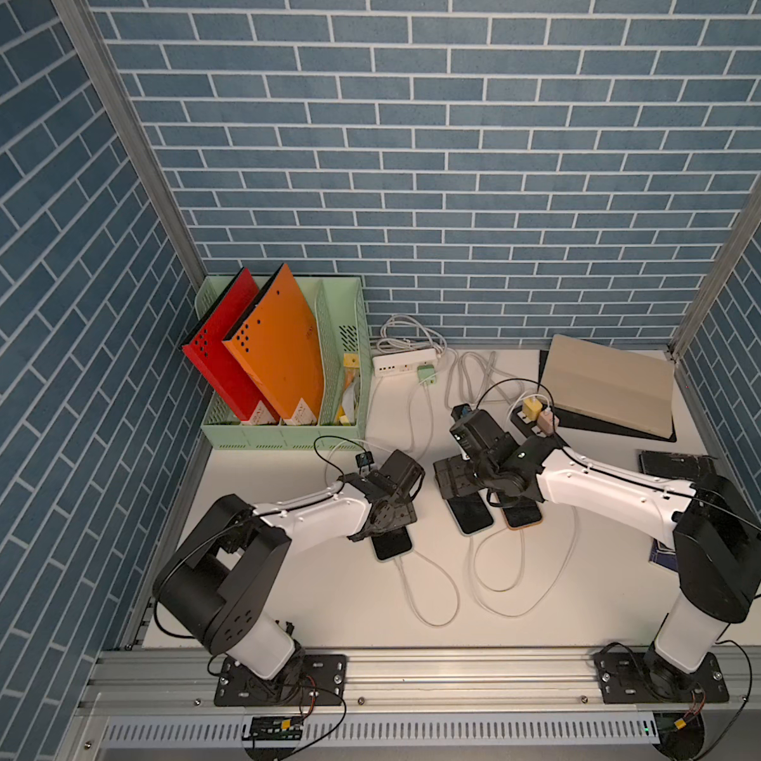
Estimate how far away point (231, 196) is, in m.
0.952
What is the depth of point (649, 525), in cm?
51.0
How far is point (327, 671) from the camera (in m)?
0.755
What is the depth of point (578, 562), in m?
0.890
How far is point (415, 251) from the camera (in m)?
1.050
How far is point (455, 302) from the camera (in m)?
1.162
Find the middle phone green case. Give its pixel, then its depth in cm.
(469, 518), 90.4 cm
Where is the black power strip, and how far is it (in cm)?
(530, 427), 104.4 cm
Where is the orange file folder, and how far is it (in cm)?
(276, 342), 84.7 cm
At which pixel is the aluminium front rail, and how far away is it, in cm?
(394, 683), 76.4 cm
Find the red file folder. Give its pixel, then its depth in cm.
(205, 348), 84.4 cm
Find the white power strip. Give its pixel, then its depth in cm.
(406, 366), 115.7 cm
